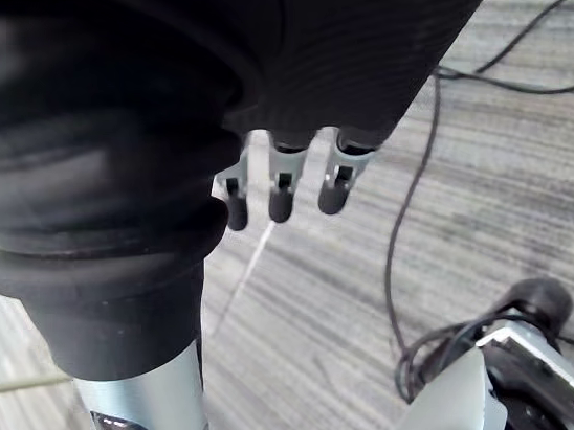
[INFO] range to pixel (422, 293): 42.6 cm
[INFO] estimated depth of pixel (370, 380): 42.5 cm
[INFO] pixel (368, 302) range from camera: 45.3 cm
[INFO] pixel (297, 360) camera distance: 47.8 cm
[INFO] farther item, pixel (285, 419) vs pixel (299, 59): pixel (285, 419)
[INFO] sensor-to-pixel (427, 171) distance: 46.3 cm
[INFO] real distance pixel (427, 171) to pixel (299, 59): 44.0 cm
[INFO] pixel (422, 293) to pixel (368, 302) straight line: 7.2 cm
